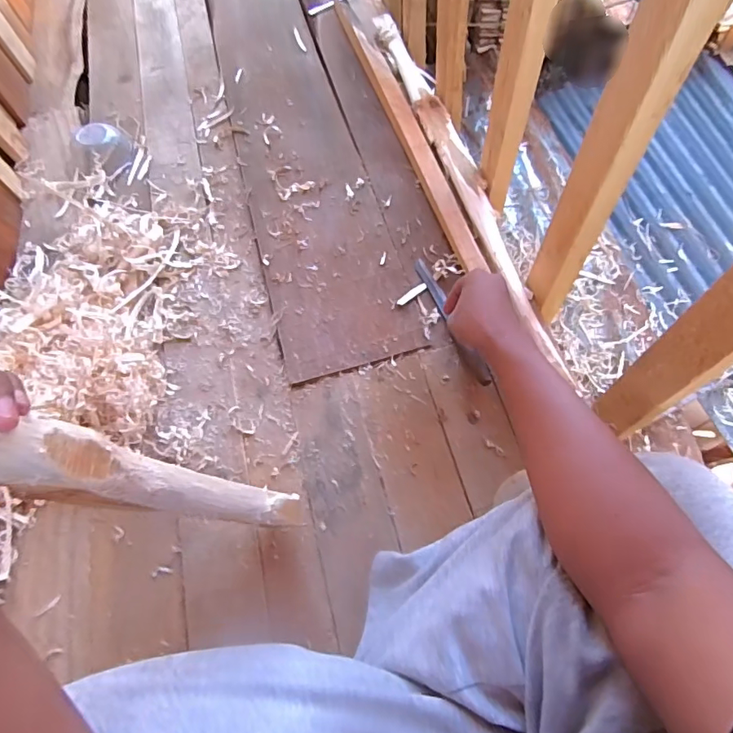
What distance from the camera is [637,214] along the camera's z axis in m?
1.28

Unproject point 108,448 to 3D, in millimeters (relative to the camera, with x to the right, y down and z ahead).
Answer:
(-142, 44, 287)

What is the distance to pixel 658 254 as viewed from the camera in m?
1.25

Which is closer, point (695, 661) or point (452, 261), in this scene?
point (695, 661)

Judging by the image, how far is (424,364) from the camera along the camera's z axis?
2.108 feet

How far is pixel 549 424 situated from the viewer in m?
0.41

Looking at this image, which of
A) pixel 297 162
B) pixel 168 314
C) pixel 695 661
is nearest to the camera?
pixel 695 661

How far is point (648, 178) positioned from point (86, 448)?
1.54 metres

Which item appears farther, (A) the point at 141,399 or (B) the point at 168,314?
(B) the point at 168,314

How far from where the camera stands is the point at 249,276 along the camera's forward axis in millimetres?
713

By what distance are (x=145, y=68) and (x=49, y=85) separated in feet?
0.58

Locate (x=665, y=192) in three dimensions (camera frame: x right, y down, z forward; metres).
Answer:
(0.850, -0.495, 1.306)

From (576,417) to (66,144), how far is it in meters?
0.91

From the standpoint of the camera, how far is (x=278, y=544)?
577 mm

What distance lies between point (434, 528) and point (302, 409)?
213mm

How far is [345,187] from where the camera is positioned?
2.505ft

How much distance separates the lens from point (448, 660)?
40.0 centimetres

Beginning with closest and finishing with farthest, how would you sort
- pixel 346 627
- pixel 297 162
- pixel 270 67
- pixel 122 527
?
1. pixel 346 627
2. pixel 122 527
3. pixel 297 162
4. pixel 270 67

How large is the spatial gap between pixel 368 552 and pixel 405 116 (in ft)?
2.12

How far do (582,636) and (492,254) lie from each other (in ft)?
1.55

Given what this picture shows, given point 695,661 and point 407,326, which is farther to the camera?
point 407,326

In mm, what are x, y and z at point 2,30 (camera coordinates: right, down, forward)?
(-638, -595, 875)

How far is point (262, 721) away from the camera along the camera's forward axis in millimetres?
359
